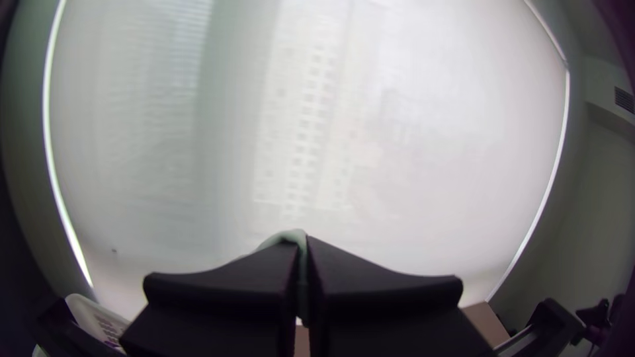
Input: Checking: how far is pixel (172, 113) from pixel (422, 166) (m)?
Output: approximately 0.528 m
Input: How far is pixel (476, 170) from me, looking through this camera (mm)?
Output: approximately 499 mm
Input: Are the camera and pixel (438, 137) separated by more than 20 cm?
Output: yes
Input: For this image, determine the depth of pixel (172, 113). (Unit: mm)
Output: approximately 357 mm
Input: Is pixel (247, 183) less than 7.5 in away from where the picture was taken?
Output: no
